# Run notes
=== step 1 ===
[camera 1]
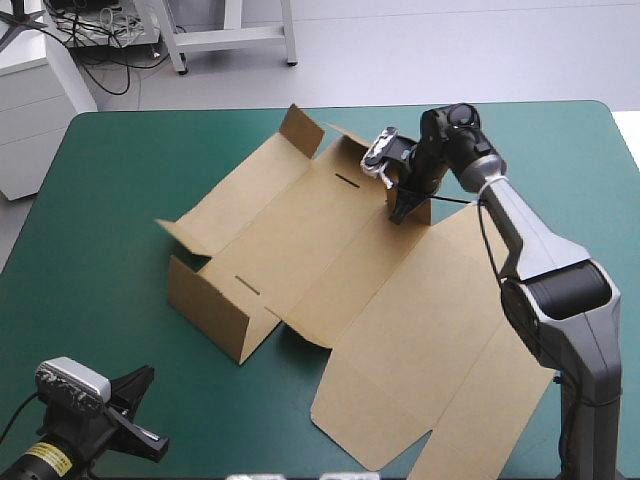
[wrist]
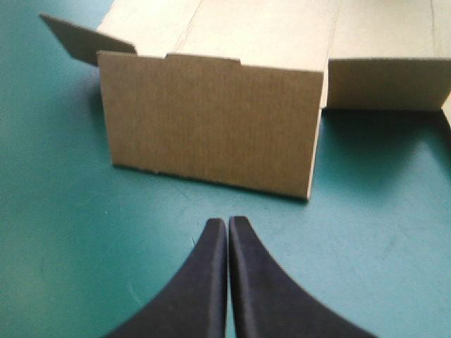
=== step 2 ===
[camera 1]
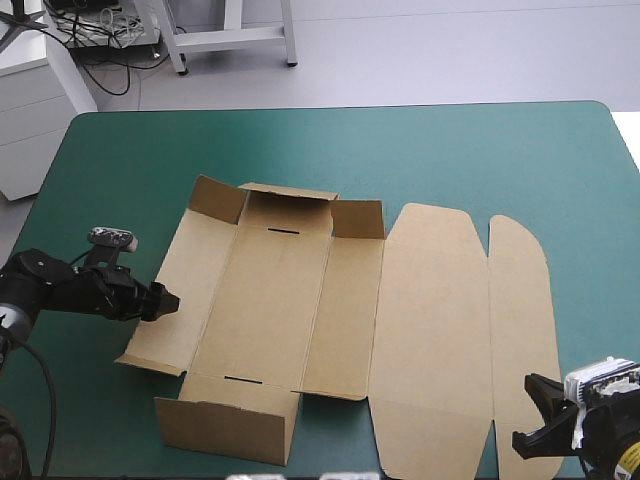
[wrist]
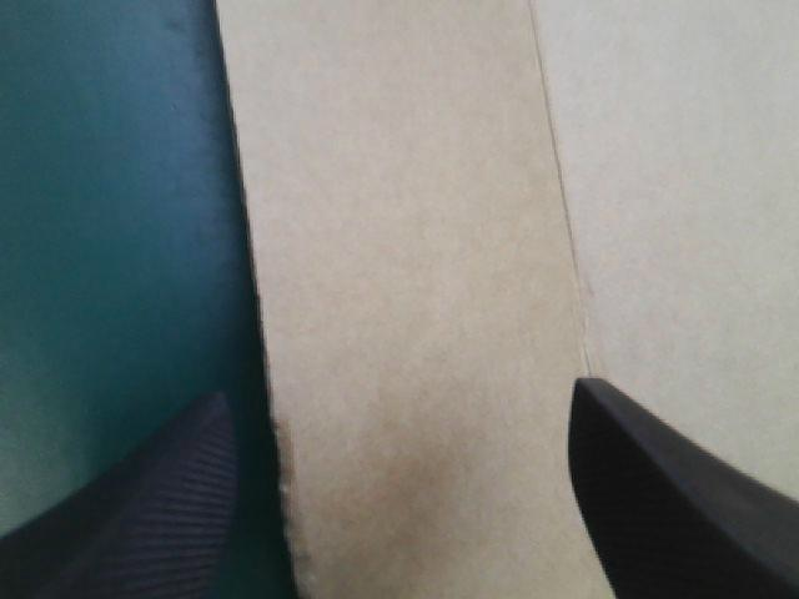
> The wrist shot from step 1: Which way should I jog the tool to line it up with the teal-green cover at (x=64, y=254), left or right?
left
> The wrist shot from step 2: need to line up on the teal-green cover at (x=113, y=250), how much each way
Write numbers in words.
sixty-seven millimetres left, twenty-four millimetres up
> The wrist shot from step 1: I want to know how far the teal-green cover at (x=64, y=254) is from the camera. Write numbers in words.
two hundred thirty-nine millimetres
